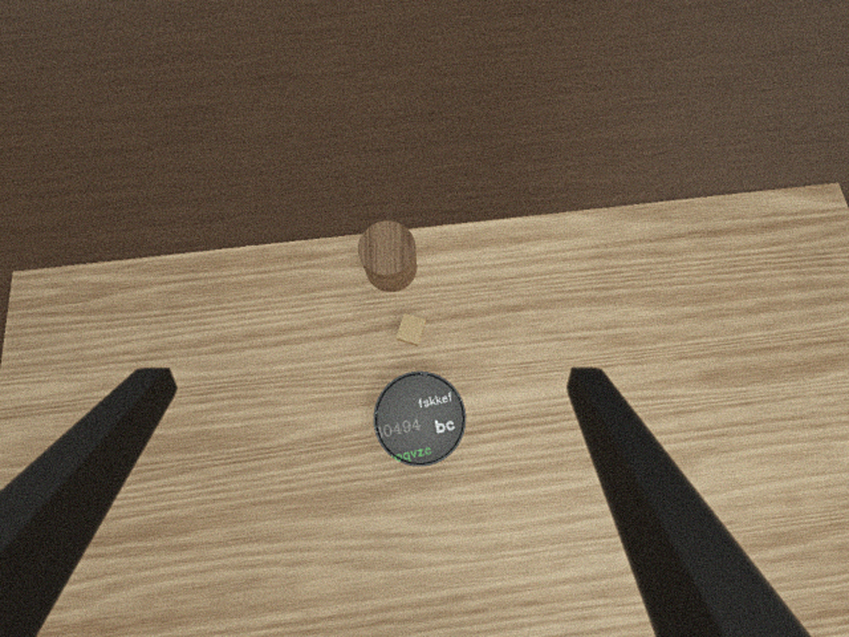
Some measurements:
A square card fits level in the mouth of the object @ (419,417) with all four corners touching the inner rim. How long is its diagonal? 9 centimetres
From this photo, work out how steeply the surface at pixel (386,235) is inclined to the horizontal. 0°
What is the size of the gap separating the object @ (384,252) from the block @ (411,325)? 3 centimetres
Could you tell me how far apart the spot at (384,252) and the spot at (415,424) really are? 18 centimetres
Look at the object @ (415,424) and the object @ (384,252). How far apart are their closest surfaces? 9 centimetres
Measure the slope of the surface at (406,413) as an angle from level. 0°
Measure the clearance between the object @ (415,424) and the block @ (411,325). 3 centimetres
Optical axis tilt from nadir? 14°
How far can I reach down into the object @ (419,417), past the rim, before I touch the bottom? 1 centimetre
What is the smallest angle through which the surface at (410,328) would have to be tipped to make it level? 0°
